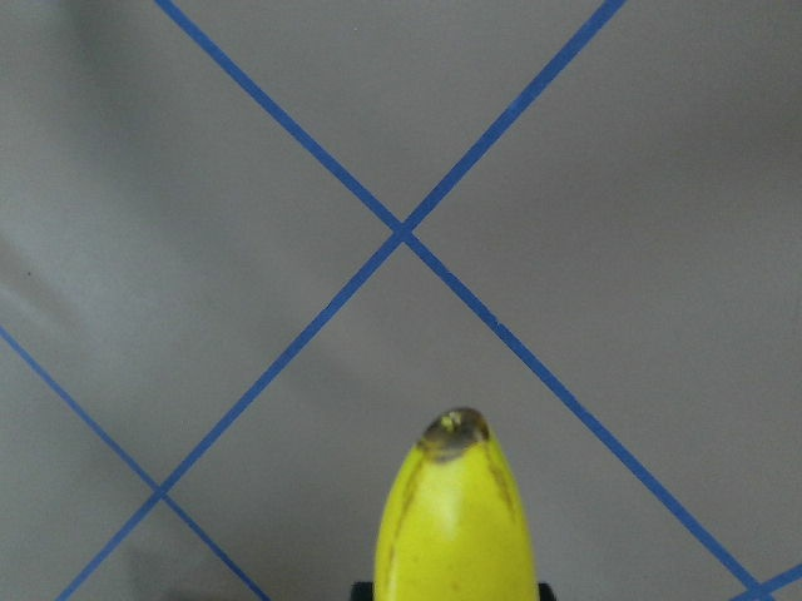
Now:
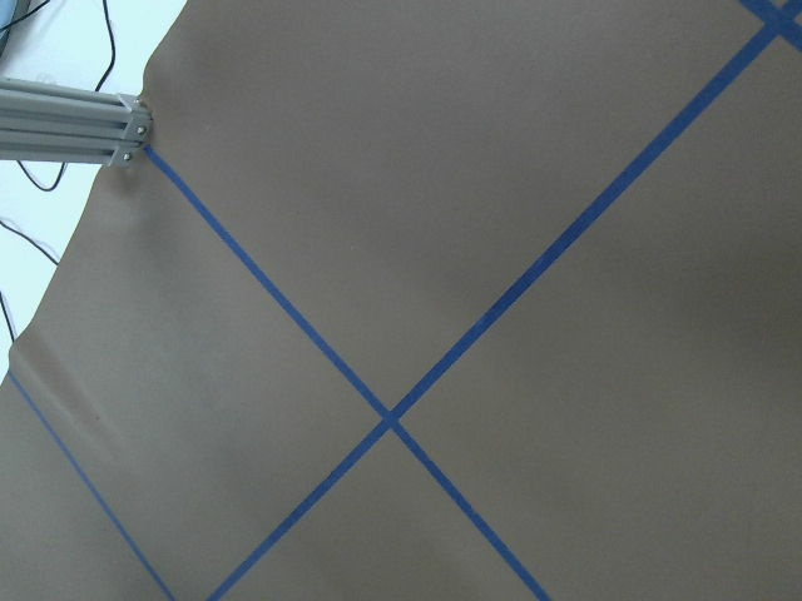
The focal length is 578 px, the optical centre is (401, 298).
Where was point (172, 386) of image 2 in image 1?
[125, 224]
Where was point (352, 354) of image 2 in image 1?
[356, 160]
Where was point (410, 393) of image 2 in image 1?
[427, 199]
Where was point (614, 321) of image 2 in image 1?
[670, 88]
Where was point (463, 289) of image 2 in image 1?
[494, 67]
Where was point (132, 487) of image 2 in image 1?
[79, 352]
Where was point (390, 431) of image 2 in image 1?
[403, 243]
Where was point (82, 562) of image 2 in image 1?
[19, 449]
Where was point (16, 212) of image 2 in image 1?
out of view
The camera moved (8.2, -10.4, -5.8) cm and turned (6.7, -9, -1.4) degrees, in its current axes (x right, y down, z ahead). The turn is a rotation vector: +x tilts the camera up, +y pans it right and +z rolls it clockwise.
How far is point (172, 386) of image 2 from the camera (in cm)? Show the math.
Match in image 1: (125, 224)
Lens distortion: small
Without the rotation = (125, 224) rotated by (-6.7, 9, 1.4) degrees = (232, 289)
Disparity in y = 289 - 386 = -97 px
Pixels from centre = 289 - 298 = -9 px
Depth = (focal length * move down - pixels from centre * move ahead) / disparity = (578 * (-10.4) - (-9) * (-5.8)) / (-97) = (-6011.2 - 52.2) / (-97) = -6063.4 / (-97) = 62.5 cm
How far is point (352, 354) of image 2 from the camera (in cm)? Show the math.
Match in image 1: (356, 160)
Lens distortion: small
Without the rotation = (356, 160) rotated by (-6.7, 9, 1.4) degrees = (450, 230)
Disparity in y = 230 - 354 = -124 px
Pixels from centre = 230 - 298 = -68 px
Depth = (focal length * move down - pixels from centre * move ahead) / disparity = (578 * (-10.4) - (-68) * (-5.8)) / (-124) = (-6011.2 - 394.4) / (-124) = -6405.6 / (-124) = 51.7 cm
